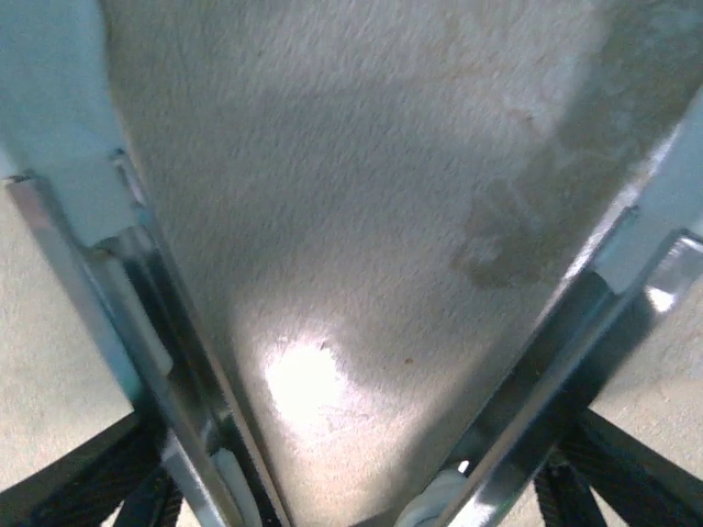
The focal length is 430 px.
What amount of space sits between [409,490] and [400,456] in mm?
11

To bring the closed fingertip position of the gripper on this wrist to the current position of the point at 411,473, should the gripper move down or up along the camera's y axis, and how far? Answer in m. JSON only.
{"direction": "down", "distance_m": 0.018}

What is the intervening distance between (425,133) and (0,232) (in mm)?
83

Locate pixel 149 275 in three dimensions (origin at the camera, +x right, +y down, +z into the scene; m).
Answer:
(-0.036, 0.003, 0.077)

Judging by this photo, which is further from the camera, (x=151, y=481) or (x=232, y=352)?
(x=232, y=352)

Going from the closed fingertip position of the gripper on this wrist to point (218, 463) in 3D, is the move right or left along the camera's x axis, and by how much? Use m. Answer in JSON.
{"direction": "left", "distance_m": 0.029}

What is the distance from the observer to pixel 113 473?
0.212 ft

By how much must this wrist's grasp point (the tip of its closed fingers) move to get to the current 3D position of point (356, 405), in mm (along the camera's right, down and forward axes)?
(0, 0, 0)

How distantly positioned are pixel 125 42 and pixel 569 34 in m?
0.07

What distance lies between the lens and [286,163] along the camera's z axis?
77mm

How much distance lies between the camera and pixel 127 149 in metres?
0.08

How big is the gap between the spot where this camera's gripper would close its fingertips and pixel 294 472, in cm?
2.5

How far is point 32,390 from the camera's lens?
0.10 m

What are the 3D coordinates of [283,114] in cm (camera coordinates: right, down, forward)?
(-1.2, -2.5, 7.4)

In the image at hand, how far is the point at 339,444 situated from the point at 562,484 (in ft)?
0.16

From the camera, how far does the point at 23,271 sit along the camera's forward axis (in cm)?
8.6

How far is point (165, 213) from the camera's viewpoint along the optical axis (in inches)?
3.18

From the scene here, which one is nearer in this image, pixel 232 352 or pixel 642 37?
pixel 642 37

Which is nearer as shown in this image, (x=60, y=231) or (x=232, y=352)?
(x=60, y=231)

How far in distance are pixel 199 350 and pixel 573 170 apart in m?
0.08

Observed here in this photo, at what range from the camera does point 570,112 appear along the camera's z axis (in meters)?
0.07

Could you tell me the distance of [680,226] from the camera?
7.0cm

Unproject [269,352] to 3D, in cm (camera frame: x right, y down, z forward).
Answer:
(-1.7, 2.0, 9.1)

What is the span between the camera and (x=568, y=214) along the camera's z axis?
0.261ft

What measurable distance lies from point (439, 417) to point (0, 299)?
0.10 meters
